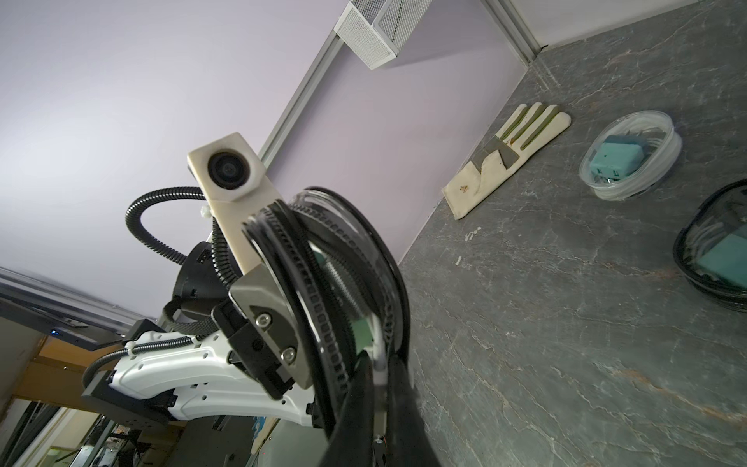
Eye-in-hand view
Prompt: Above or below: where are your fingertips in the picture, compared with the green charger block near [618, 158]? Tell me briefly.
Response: In the picture, the fingertips are below the green charger block near [618, 158].

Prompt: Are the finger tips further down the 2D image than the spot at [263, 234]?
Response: Yes.

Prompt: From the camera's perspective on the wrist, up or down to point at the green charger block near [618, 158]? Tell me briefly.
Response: Up from the camera's view.

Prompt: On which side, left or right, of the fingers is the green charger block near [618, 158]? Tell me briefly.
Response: Looks like right.

